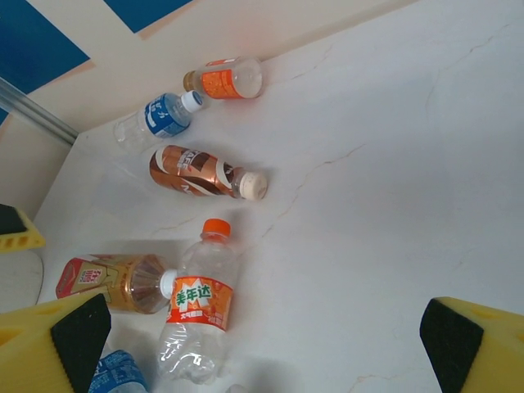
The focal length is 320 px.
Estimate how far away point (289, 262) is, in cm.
32.2
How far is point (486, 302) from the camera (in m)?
0.226
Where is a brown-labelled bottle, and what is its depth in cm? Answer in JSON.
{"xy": [190, 171], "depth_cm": 39.2}
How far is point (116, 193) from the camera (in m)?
0.559
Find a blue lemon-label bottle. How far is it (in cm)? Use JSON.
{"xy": [166, 116], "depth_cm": 50.2}
